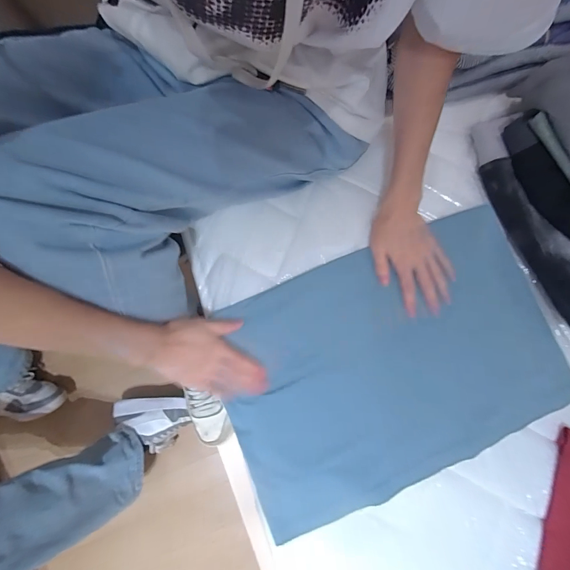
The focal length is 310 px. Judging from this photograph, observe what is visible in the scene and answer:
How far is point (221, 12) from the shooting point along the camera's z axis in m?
0.239

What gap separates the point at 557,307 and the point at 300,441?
41.2cm

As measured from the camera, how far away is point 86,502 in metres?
0.680

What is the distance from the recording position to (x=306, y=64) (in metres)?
0.346

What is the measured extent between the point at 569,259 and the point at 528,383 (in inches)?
6.90

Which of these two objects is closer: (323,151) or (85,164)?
(85,164)

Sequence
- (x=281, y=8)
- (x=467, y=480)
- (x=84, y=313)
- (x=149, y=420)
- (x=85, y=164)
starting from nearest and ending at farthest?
(x=281, y=8)
(x=85, y=164)
(x=84, y=313)
(x=467, y=480)
(x=149, y=420)

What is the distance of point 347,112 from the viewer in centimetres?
40.4

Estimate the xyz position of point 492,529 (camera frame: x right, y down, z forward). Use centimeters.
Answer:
(27.4, 32.0, 40.8)

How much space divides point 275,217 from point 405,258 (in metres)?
0.206

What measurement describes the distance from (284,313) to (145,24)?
0.391 metres

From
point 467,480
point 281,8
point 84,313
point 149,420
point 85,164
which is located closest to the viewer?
point 281,8

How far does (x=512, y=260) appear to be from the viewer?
0.453 meters

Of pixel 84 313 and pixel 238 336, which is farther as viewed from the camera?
pixel 238 336

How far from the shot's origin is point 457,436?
0.425m

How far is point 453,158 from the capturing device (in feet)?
1.599

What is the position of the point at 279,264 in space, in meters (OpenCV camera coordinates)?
(-0.007, -0.033, 0.482)

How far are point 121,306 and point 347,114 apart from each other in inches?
14.50

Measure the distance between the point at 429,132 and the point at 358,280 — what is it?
0.221m

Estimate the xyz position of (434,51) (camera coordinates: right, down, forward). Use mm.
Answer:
(166, -258, 328)

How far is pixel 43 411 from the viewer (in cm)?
82.9

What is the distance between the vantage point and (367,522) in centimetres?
43.6

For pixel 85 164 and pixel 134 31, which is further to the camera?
pixel 134 31
